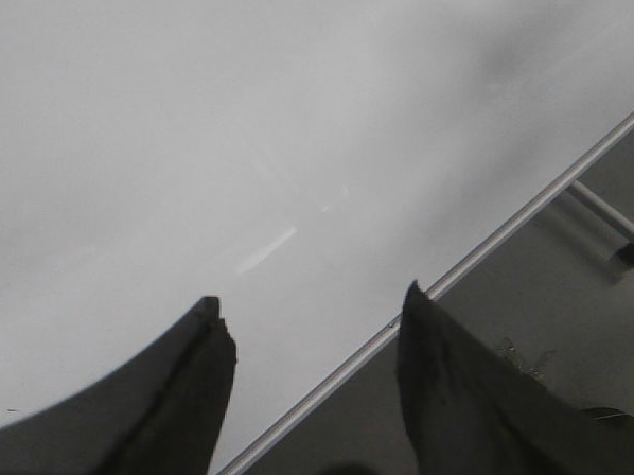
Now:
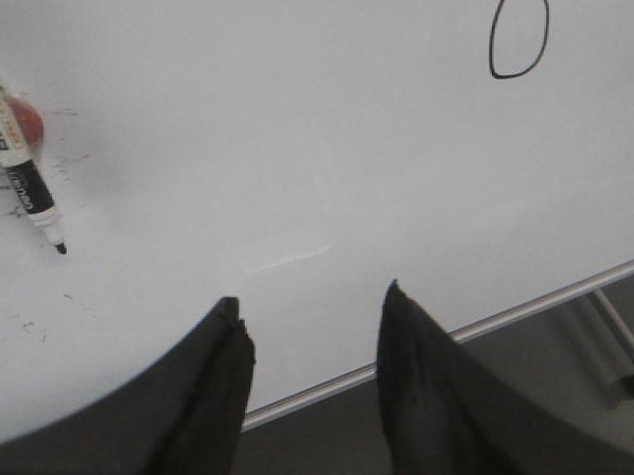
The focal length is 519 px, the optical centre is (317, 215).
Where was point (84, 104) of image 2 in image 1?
out of view
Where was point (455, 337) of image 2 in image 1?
[437, 288]
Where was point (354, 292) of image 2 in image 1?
[322, 284]
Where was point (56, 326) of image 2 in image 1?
hidden
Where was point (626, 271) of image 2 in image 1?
[581, 166]
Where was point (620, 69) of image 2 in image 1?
out of view
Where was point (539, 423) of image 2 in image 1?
on the gripper
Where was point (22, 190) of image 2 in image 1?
out of view
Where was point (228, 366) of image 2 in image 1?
on the gripper
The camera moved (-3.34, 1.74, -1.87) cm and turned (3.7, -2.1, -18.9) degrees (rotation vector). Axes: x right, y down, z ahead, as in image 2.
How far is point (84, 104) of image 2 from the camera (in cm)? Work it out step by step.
In image 1: out of view, so can't triangulate
Estimated depth ≈ 28.6 cm
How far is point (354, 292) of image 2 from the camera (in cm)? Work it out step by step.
In image 1: (322, 284)
Lens distortion: small
With the camera's turn undone = (322, 284) rotated by (-3.7, 2.1, 18.9) degrees = (312, 319)
Shift in x = 312 - 354 = -42 px
Pixels from centre = 312 - 317 = -5 px
Depth = (focal length * move right - pixels from centre * move ahead) / shift = (519 * (-3.34) - (-5) * (-1.87)) / (-42) = (-1733.46 - 9.35) / (-42) = -1742.81 / (-42) = 41.5 cm
